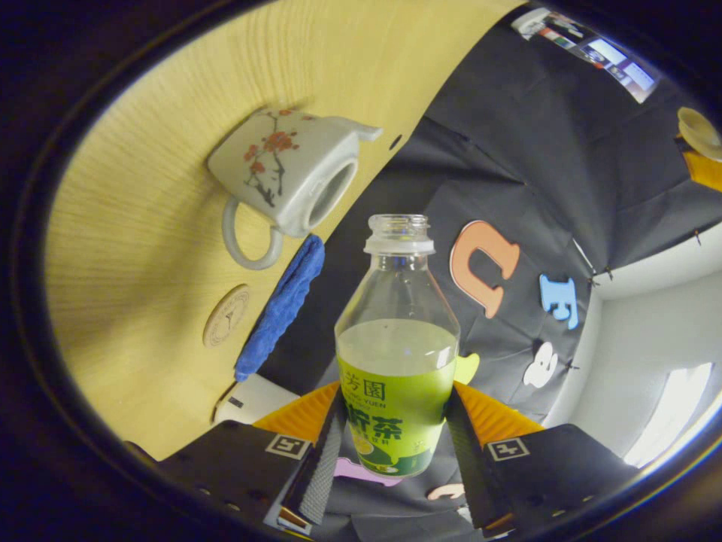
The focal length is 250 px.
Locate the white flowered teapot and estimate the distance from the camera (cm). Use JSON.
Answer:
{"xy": [294, 173], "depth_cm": 9.1}

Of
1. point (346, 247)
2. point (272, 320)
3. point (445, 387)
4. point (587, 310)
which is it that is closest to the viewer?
point (445, 387)

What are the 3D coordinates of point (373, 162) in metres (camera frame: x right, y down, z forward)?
(0.021, -0.309, 0.552)

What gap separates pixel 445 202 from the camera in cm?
77.9

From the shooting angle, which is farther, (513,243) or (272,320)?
(513,243)

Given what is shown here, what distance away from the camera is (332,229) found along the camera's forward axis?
2.174 ft

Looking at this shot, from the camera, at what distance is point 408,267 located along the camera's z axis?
10.6 centimetres

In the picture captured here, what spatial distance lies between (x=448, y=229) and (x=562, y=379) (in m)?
1.141

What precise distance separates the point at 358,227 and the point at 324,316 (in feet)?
0.998

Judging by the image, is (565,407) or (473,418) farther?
(565,407)

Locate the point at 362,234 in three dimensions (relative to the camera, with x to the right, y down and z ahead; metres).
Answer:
(0.004, -0.121, 0.705)

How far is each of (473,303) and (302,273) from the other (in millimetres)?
598

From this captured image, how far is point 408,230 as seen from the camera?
104 millimetres

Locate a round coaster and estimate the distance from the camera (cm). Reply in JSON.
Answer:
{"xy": [226, 316], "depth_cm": 27.3}

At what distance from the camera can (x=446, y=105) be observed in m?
0.624

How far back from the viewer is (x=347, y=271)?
2.235 feet

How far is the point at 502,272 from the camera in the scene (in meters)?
0.809

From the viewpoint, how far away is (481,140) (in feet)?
2.352

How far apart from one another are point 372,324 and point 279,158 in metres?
0.092
